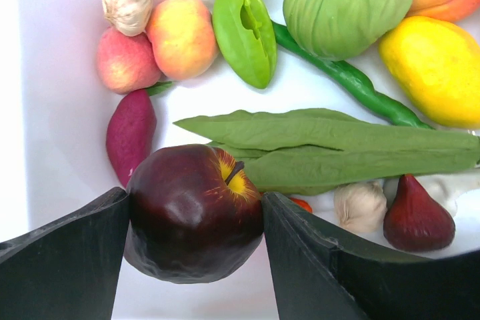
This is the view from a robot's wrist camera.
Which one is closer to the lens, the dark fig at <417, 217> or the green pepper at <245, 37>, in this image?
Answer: the dark fig
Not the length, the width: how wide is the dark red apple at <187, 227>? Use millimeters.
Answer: 61 millimeters
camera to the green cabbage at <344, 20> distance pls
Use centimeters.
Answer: 22.3 centimeters
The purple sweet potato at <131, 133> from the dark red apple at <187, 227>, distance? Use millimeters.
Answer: 197 millimeters
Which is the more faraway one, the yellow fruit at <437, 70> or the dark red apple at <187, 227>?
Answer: the yellow fruit
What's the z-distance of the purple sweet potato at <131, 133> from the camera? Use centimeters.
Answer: 29.5 centimeters
